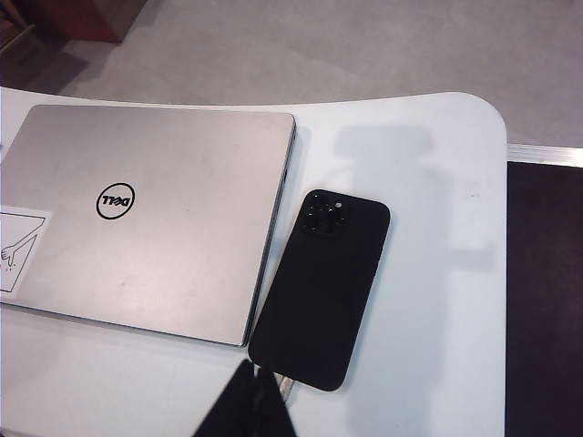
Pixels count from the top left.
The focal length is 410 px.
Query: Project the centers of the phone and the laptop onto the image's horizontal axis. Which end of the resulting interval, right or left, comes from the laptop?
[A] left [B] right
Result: A
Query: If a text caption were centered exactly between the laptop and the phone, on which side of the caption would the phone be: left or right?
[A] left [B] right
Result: B
